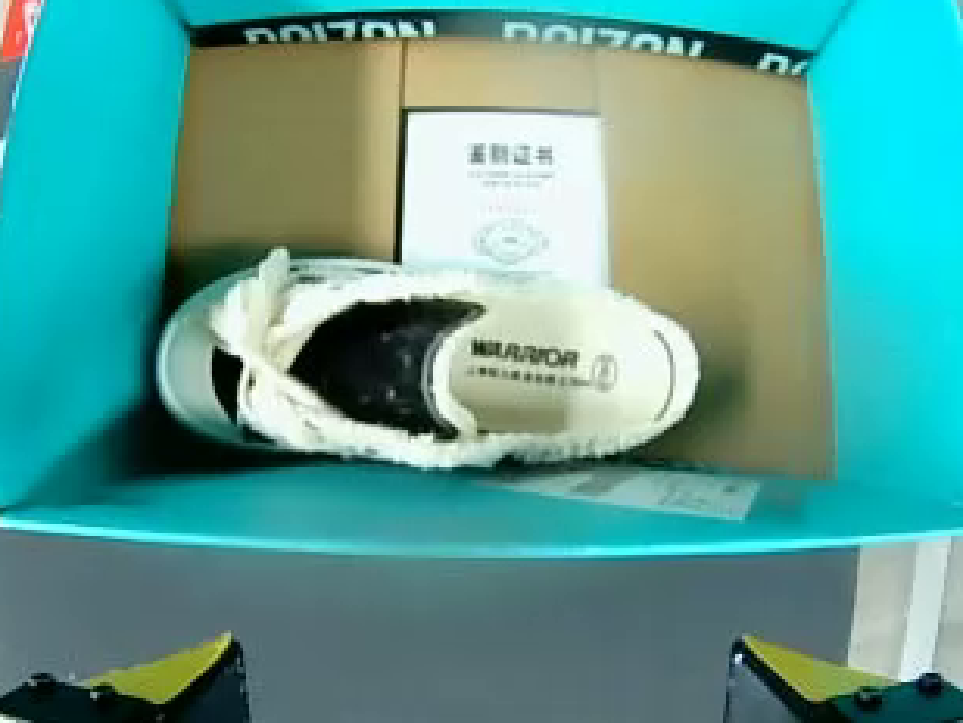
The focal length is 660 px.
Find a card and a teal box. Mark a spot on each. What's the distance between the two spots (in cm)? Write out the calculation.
Card: at (497, 194), depth ≈ 34.5 cm
Teal box: at (82, 247), depth ≈ 25.3 cm
Difference across the image ≈ 19.6 cm
Depth difference = 34.5 - 25.3 = 9.2 cm
Straight-line distance = √(difference across the image² + depth difference²) = √(19.6² + 9.2²) = 21.7 cm
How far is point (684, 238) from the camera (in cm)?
34.2
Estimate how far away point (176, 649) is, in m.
0.348
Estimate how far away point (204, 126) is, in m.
0.338
